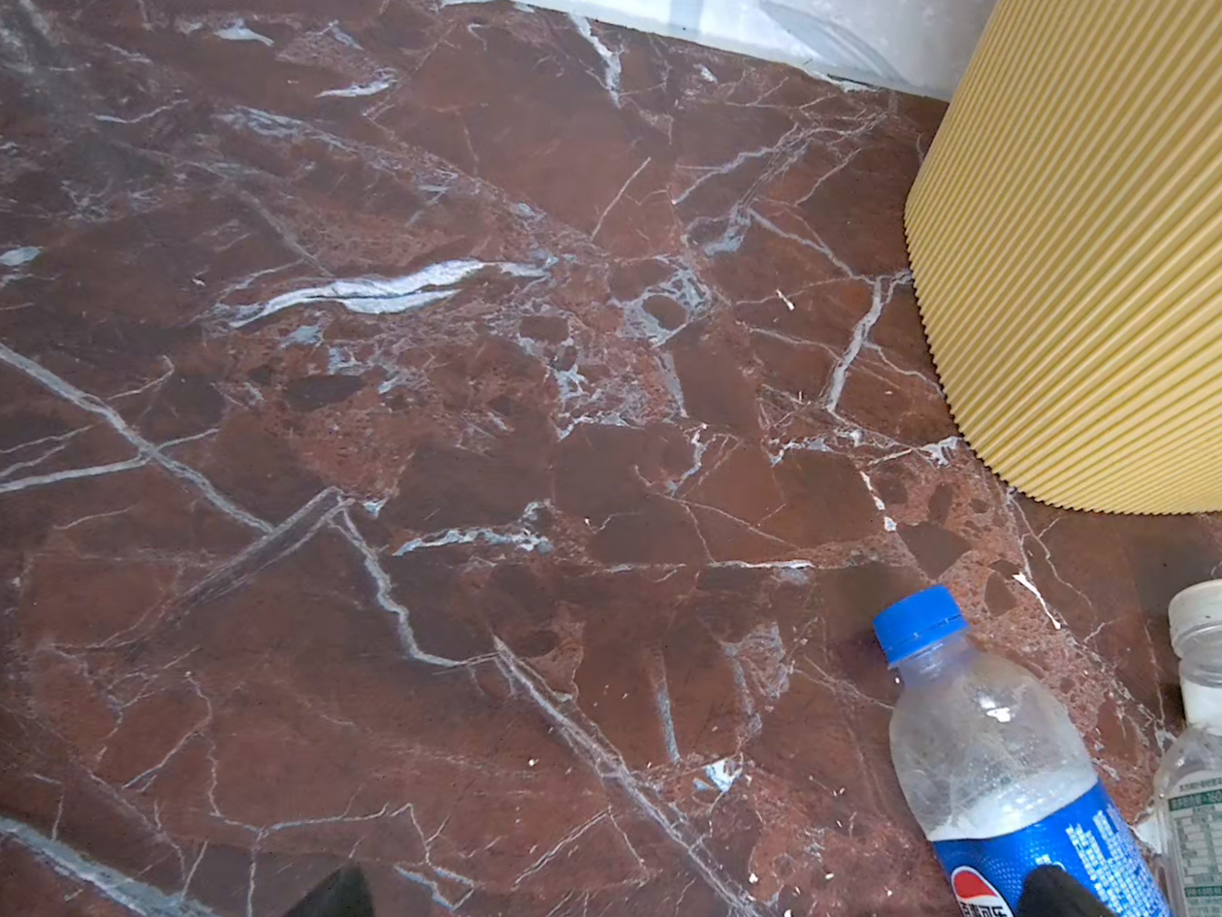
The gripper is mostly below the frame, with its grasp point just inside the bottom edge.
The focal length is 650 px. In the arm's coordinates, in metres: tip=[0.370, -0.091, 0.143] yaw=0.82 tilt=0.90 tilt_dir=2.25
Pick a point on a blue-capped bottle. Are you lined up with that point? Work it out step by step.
Blue-capped bottle: at (1001, 783)
Where the gripper would land if lowered straight down: (618, 879)
Offset right in the image ≈ 0.110 m
Offset up in the image ≈ 0.025 m
Image right, in the arm's axes = (cos(yaw), sin(yaw)) = (cos(0.82), sin(0.82)) = (0.682, 0.731)
Image up, in the arm's axes = (-sin(yaw), cos(yaw)) = (-0.731, 0.682)
Move = offset right * image right + offset up * image up = 0.110 * (0.682, 0.731) + 0.025 * (-0.731, 0.682) = (0.057, 0.097) m
Target = tip + move = (0.370, -0.091) + (0.057, 0.097) = (0.427, 0.006) m
Distance to move = sqrt(0.057^2 + 0.097^2) = 0.113 m
Lined up (within 0.02 m)? 0.113 >= 0.02, so no
